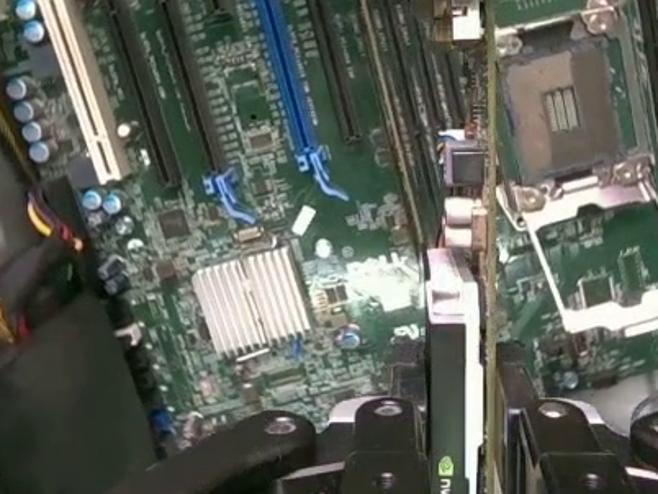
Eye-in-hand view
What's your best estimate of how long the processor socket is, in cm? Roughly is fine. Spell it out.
Seven centimetres.

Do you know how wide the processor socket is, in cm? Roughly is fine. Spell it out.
Five centimetres.

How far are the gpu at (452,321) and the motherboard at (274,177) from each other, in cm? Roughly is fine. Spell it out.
Seventeen centimetres.

